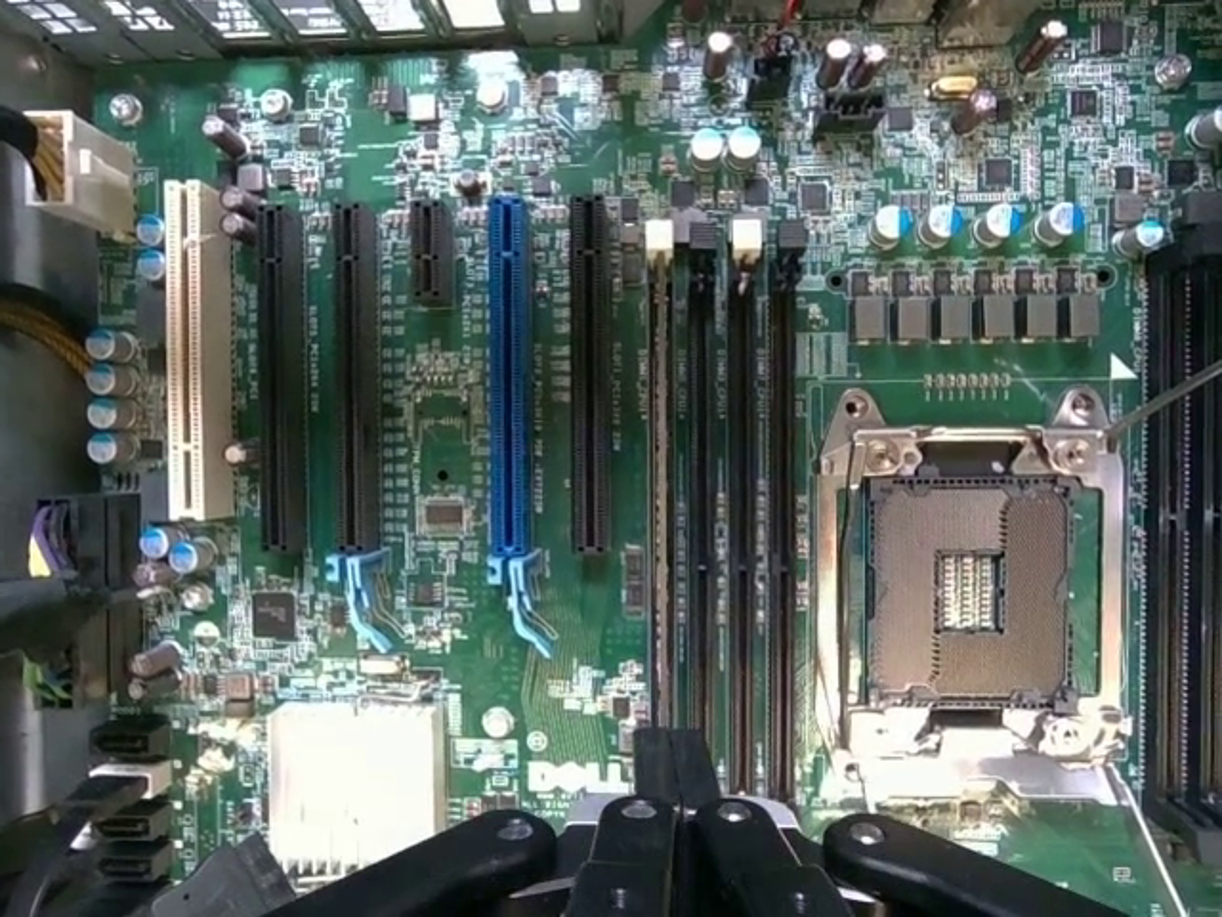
Measure the width of the bare metal CPU socket from the image.
Answer: ~1.9 inches
how far between the bare metal CPU socket at pixel (969,554) and the green motherboard at pixel (770,316)
Answer: ~3.1 inches
Say the depth of the green motherboard.
Answer: ~7.5 inches
What's the camera's distance to the bare metal CPU socket?
Answer: ~7.5 inches
